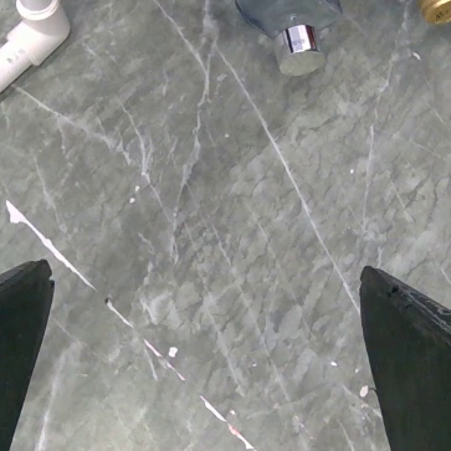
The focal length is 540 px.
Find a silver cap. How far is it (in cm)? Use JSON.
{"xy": [298, 55], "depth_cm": 38.0}
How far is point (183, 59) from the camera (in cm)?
46.7
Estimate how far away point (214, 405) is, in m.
0.385
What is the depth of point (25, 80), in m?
0.455
